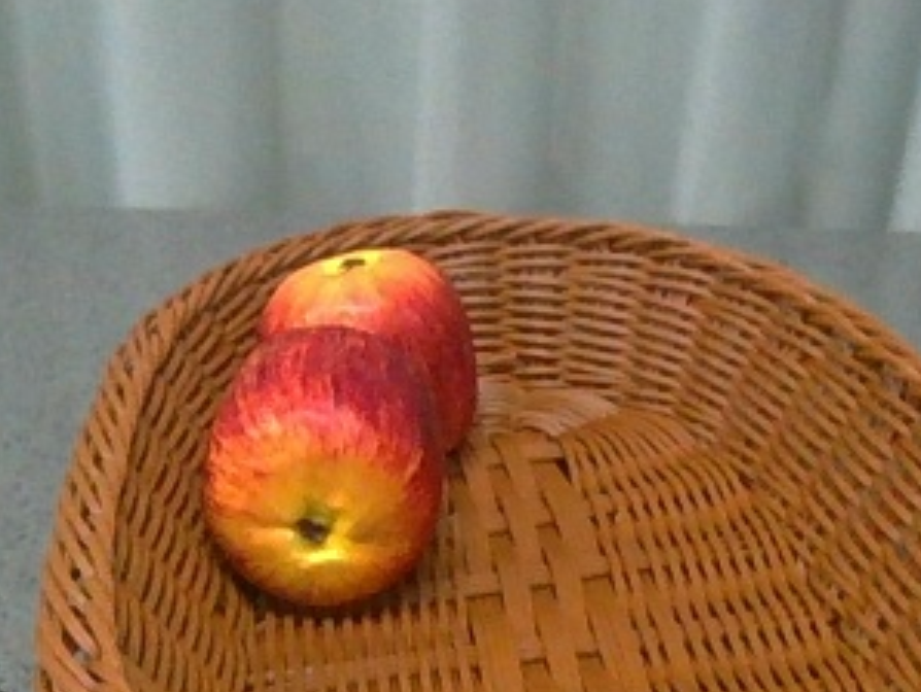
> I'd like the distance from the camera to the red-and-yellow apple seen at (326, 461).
Approximately 31.3 centimetres
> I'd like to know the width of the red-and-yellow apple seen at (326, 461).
Approximately 6.1 centimetres
